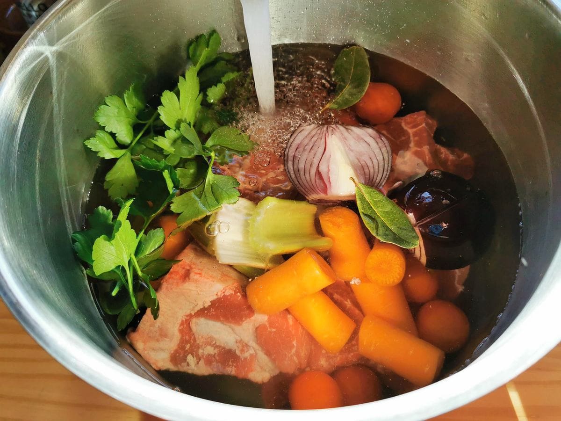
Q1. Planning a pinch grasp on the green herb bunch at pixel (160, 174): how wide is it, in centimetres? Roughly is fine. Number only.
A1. 9

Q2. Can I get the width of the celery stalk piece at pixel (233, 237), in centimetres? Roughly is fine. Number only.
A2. 5

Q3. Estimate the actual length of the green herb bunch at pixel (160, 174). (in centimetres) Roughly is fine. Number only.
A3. 17

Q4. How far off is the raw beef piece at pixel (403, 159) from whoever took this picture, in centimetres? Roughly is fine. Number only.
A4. 36

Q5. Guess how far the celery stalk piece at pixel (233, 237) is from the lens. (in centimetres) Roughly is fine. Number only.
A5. 33

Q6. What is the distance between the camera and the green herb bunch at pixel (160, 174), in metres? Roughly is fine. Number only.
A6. 0.33

